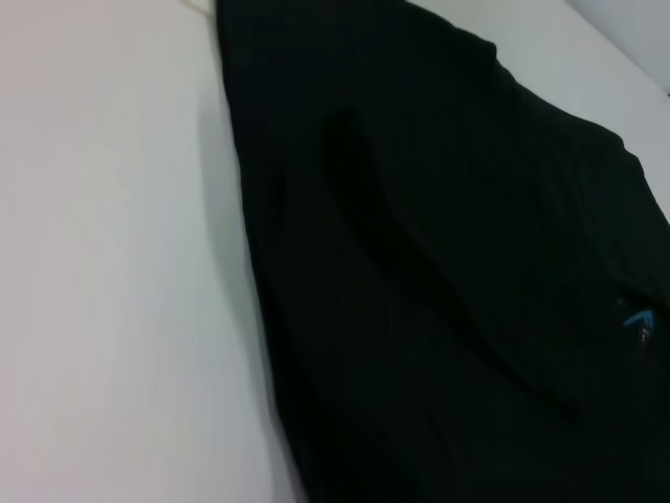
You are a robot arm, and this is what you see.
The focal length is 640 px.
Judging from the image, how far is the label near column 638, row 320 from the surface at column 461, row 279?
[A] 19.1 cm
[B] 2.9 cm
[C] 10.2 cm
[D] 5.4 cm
[A] 19.1 cm
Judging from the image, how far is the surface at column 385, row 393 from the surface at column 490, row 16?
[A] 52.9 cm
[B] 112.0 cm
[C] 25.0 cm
[A] 52.9 cm
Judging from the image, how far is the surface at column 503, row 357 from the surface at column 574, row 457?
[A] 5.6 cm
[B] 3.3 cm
[A] 5.6 cm
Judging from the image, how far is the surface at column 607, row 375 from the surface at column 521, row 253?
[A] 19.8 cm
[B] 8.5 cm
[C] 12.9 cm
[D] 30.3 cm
[B] 8.5 cm
